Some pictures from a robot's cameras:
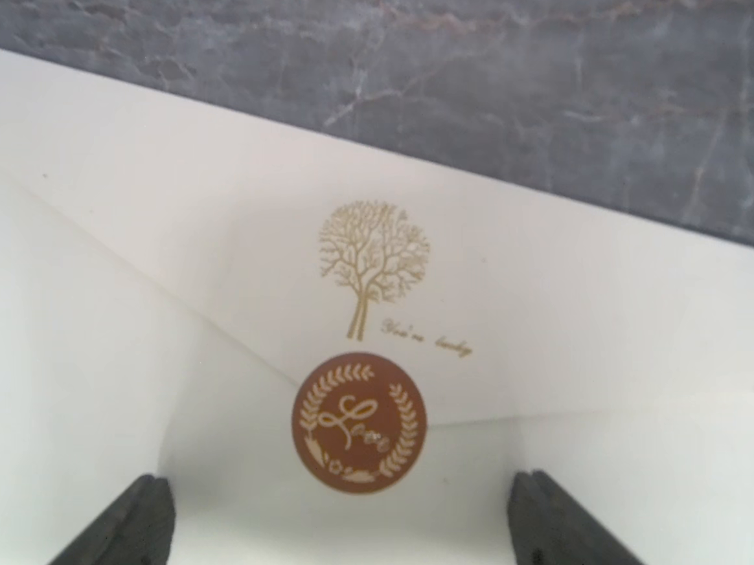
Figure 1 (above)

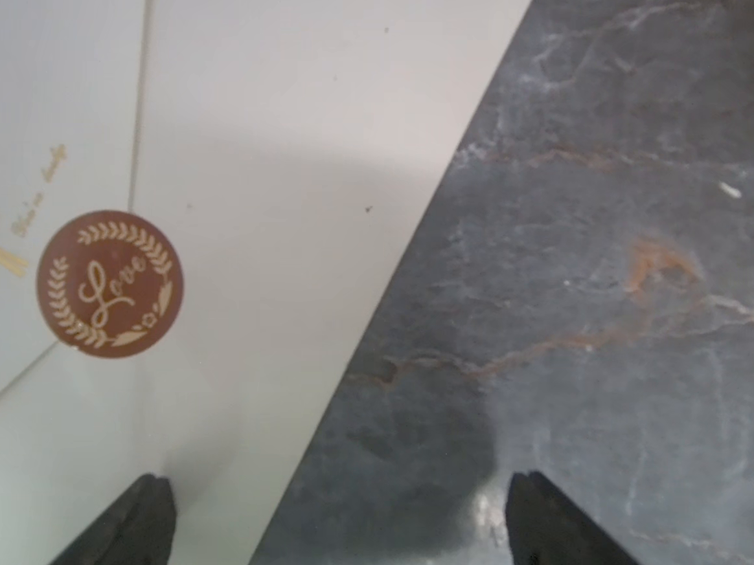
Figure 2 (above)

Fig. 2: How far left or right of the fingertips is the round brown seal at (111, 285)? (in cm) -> For the round brown seal at (111, 285): 4.8 centimetres left.
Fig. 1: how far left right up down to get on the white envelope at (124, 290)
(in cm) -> Just 4.7 centimetres left and 3.7 centimetres up.
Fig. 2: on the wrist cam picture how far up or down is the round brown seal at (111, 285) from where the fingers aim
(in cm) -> 3.9 centimetres up in the wrist view.
